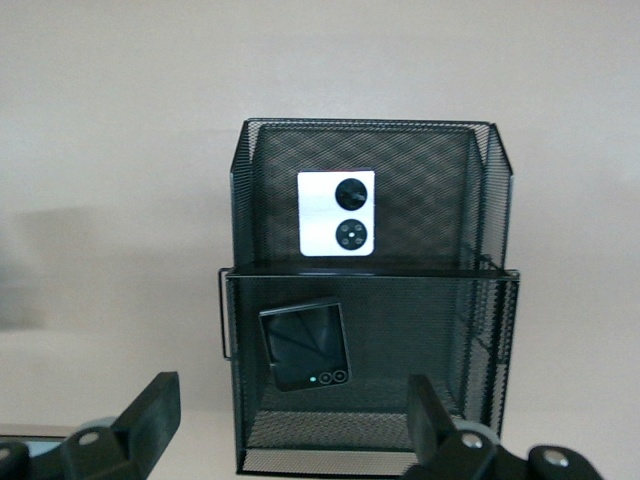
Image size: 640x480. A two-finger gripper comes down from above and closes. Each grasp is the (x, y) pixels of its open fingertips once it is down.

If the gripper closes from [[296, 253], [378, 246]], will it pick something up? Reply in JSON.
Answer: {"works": false, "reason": "blocked"}

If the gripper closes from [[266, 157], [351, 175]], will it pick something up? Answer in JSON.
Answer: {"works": false, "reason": "finger_hits_object"}

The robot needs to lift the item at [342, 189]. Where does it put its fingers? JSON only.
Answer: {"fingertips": [[294, 201], [376, 197]]}

